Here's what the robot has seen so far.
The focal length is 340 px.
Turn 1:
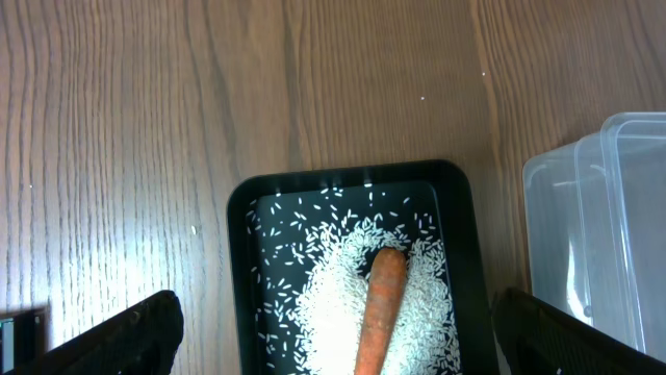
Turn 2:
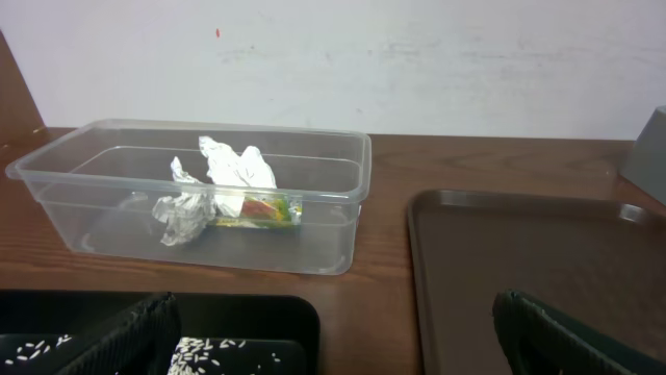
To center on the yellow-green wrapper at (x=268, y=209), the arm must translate left.
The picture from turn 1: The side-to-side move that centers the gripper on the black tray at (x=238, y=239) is 7.1 centimetres to the left.
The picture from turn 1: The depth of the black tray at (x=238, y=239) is 25.1 centimetres.
